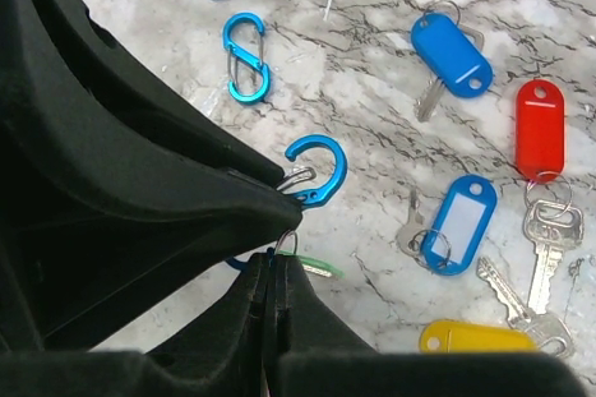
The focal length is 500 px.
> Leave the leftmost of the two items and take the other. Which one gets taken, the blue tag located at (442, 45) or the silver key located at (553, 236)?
The silver key.
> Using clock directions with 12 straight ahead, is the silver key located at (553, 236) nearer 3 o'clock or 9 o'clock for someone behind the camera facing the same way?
3 o'clock.
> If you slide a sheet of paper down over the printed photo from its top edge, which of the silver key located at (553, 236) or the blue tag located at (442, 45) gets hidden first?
The blue tag.
